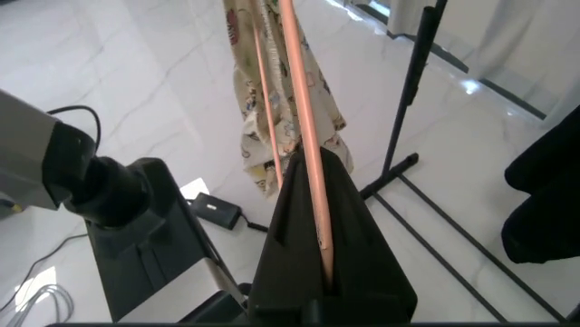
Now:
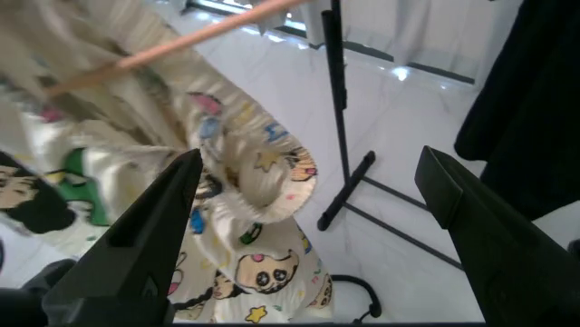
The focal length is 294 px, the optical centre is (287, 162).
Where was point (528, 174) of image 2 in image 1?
[570, 217]
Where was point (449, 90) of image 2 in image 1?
[515, 118]
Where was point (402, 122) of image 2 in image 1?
[456, 135]
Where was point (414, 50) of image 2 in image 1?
[493, 68]
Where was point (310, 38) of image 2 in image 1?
[390, 26]
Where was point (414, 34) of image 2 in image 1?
[499, 52]
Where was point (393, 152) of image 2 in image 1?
[437, 160]
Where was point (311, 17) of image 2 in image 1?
[399, 5]
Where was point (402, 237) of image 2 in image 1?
[419, 240]
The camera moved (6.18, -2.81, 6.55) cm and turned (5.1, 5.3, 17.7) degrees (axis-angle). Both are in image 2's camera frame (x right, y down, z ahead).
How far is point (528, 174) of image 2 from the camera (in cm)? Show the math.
Same point in image 1: (570, 217)
Lens distortion: too large to triangulate
Depth by eye ≈ 50.7 cm
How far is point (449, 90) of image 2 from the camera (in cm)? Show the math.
Same point in image 1: (515, 118)
Lens distortion: small
With the camera's turn undone = (515, 118) rotated by (-5.1, -5.3, -17.7) degrees = (453, 88)
Parallax in x = 453 - 449 = 4 px, too small to triangulate
Depth by eye ≈ 137.6 cm
